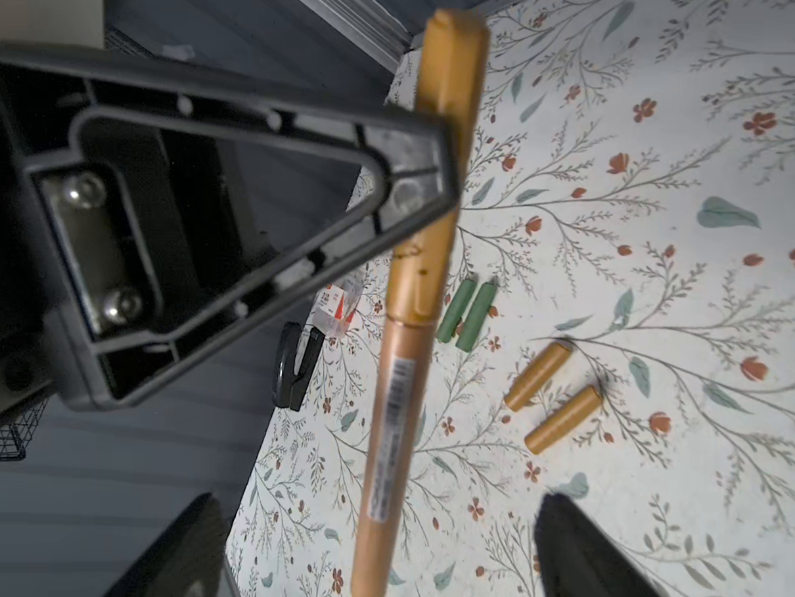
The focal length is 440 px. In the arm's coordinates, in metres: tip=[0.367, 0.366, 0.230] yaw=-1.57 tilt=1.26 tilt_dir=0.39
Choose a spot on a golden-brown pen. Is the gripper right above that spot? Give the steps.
Golden-brown pen: pixel (456, 36)
Where the gripper would land: (732, 568)
Offset right in the picture ≈ 0.061 m, ignoring height (the point only appears left of the landing spot because of the viewpoint)
Offset up in the picture ≈ 0.052 m
Picture right, in the arm's axes = (cos(yaw), sin(yaw)) = (cos(-1.57), sin(-1.57)) = (0.001, -1.000)
Picture up, in the arm's axes = (-sin(yaw), cos(yaw)) = (1.000, 0.001)
Move = offset right × picture right + offset up × picture up = 0.061 × (0.001, -1.000) + 0.052 × (1.000, 0.001) = (0.052, -0.061) m
Goal = tip + move = (0.367, 0.366) + (0.052, -0.061) = (0.419, 0.305) m
Length of the move = √(0.052² + (-0.061)²) = 0.080 m
Lined up (within 0.02 m)? 0.080 ≥ 0.02, so no
